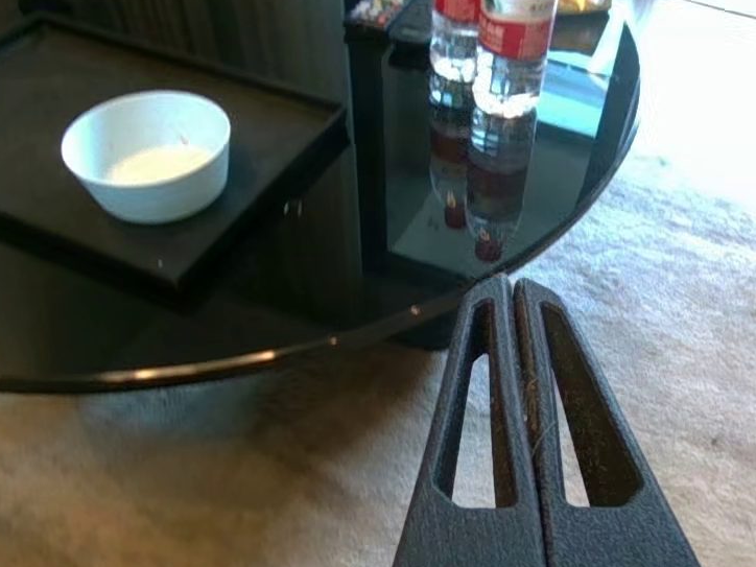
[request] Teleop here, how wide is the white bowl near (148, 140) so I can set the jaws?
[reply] 11.9 cm
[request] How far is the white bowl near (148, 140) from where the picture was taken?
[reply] 55.1 cm
